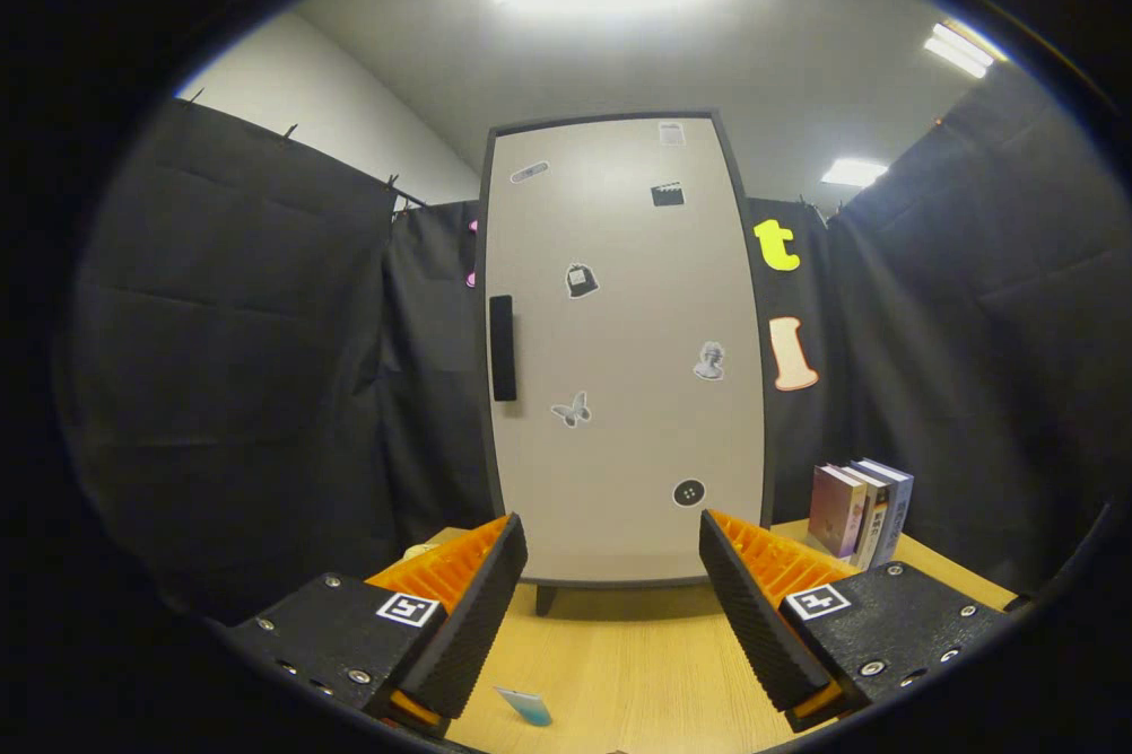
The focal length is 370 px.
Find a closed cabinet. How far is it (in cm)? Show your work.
Position in the image: (623, 348)
Opposite edges: (488, 366), (759, 336)
Size in the image = √((759 − 488)² + (366 − 336)²) = 273 px
Actual size ≈ 34.6 cm
Distance from the camera = focal length × actual size ÷ size in the image = 370 × 34.6 ÷ 273 = 46.9 cm
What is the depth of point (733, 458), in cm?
44.2
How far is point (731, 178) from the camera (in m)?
0.45
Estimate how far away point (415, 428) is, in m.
1.19
